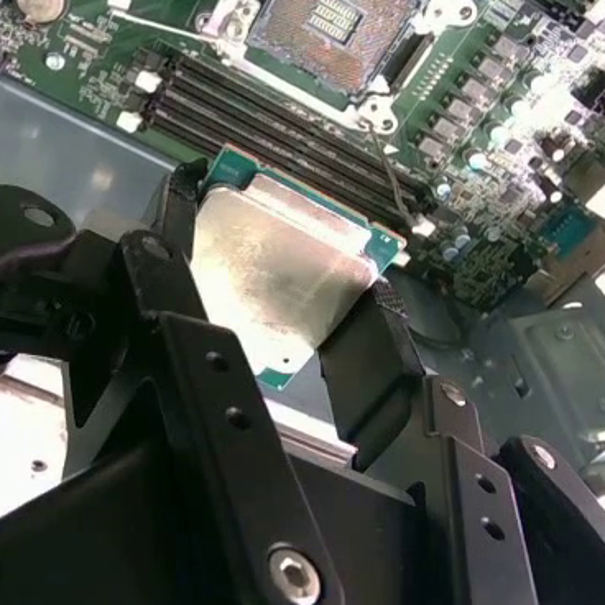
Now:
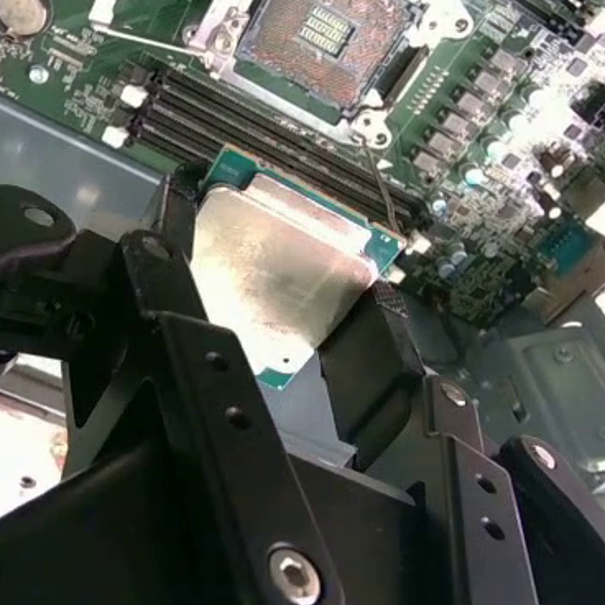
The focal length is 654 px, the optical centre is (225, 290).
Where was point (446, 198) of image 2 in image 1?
[450, 182]
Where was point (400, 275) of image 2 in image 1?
[405, 258]
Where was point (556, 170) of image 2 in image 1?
[557, 154]
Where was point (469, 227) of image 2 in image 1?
[472, 211]
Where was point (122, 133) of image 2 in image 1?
[136, 119]
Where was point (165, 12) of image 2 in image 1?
[178, 0]
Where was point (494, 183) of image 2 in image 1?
[496, 168]
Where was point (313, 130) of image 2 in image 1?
[321, 116]
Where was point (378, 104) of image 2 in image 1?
[385, 90]
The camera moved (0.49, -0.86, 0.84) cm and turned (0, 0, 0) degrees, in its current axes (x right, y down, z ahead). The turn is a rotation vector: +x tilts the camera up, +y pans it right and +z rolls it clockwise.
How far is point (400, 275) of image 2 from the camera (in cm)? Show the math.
In image 1: (405, 258)
Lens distortion: small
With the camera's turn undone = (405, 258) rotated by (0, 0, 0) degrees = (405, 258)
Shift in y = 258 − 275 = -17 px
Pixels from centre = 258 − 290 = -32 px
Depth = (focal length × move down − pixels from centre × move ahead) ÷ shift = (654 × (-0.86) − (-32) × 0.84) ÷ (-17) = (-562.44 − (-26.88)) ÷ (-17) = -535.56 ÷ (-17) = 31.5 cm
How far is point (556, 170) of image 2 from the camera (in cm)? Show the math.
In image 1: (557, 154)
Lens distortion: small
With the camera's turn undone = (557, 154) rotated by (0, 0, 0) degrees = (557, 154)
Shift in y = 154 − 170 = -16 px
Pixels from centre = 154 − 290 = -136 px
Depth = (focal length × move down − pixels from centre × move ahead) ÷ shift = (654 × (-0.86) − (-136) × 0.84) ÷ (-16) = (-562.44 − (-114.24)) ÷ (-16) = -448.2 ÷ (-16) = 28.0 cm
